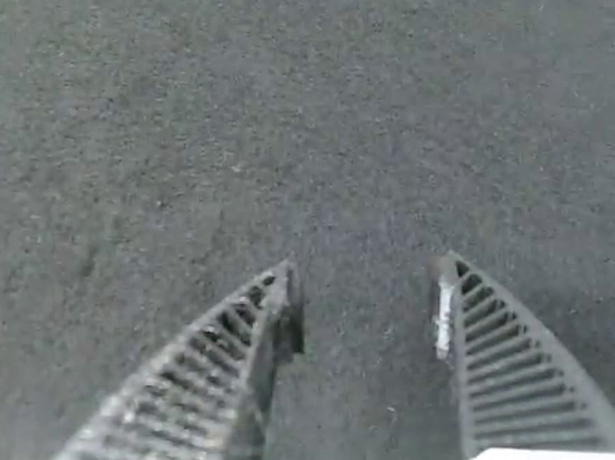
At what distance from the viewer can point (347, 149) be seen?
21.1 cm

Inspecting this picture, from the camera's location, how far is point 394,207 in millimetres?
200

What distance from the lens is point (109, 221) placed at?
0.20 metres

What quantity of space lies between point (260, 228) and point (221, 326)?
0.09 metres

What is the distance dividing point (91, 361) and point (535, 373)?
0.417ft

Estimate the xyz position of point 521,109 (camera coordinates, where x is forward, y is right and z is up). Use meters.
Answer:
(0.217, 0.076, 0.043)

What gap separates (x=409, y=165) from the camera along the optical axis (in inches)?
8.17

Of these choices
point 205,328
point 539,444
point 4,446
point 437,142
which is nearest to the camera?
point 539,444

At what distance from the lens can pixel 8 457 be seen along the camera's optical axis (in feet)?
0.56

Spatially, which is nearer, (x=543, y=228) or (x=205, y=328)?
(x=205, y=328)

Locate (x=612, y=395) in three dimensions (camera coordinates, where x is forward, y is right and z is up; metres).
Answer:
(0.172, 0.085, -0.046)

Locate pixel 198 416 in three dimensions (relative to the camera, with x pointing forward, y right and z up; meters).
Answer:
(0.094, -0.016, -0.027)

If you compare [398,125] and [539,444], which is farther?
[398,125]

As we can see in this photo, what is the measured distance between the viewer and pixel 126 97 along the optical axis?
0.22 meters

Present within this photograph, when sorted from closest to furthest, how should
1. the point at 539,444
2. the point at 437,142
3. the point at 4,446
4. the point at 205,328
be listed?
1. the point at 539,444
2. the point at 205,328
3. the point at 4,446
4. the point at 437,142

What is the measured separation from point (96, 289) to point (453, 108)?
13.1 centimetres

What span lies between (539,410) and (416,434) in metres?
0.08

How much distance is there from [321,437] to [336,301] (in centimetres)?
3.8

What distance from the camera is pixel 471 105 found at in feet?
0.72

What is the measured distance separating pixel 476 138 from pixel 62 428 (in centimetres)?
15.3

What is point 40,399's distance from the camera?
0.18 metres

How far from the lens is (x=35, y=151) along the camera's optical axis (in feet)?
0.70

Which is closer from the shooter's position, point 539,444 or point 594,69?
point 539,444
